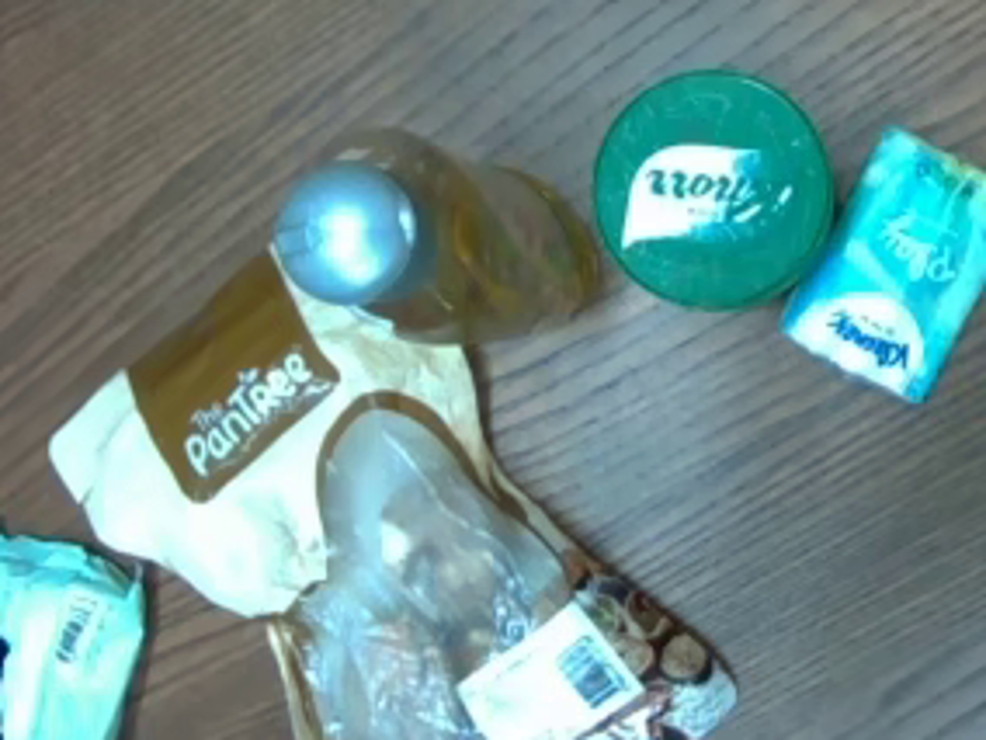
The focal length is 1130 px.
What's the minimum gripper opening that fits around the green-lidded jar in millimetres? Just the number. 63
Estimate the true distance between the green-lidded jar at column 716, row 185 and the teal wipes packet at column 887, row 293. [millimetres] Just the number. 85
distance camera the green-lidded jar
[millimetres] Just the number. 299
